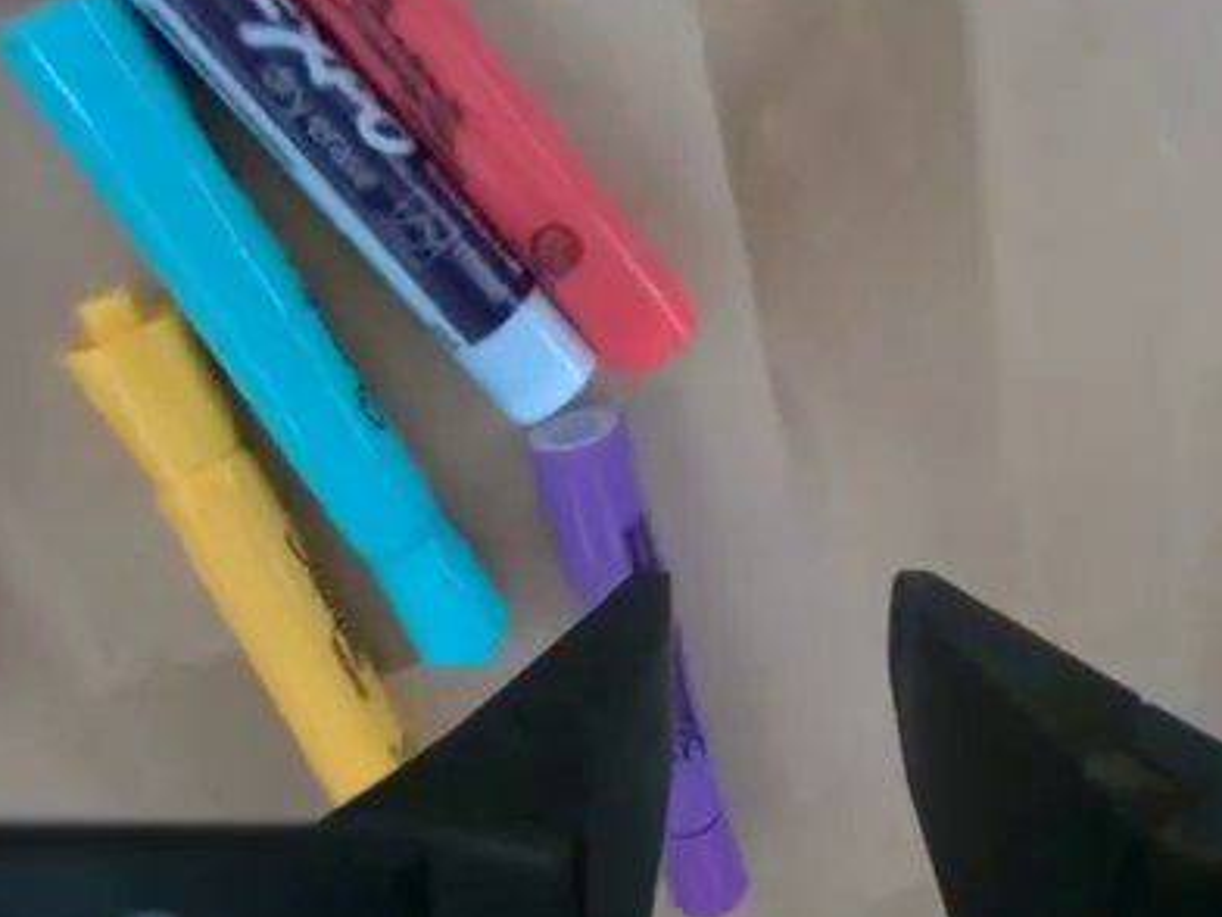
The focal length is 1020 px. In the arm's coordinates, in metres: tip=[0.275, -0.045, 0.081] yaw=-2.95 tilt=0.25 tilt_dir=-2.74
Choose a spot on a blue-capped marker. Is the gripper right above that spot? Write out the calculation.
Blue-capped marker: pixel (325, 141)
Spot straight below the gripper: (647, 465)
Error right in the image ≈ -0.045 m
Error up in the image ≈ 0.052 m
Image right, in the arm's axes = (cos(yaw), sin(yaw)) = (cos(-2.95), sin(-2.95)) = (-0.982, -0.190)
Image up, in the arm's axes = (-sin(yaw), cos(yaw)) = (0.190, -0.982)
Move = error right · image right + error up · image up = -0.045 · (-0.982, -0.190) + 0.052 · (0.190, -0.982) = (0.054, -0.043) m
New position = tip + move = (0.275, -0.045) + (0.054, -0.043) = (0.329, -0.088) m
Distance to move = √(0.054² + (-0.043)²) = 0.069 m
Lined up (within 0.02 m)? 0.069 ≥ 0.02, so no
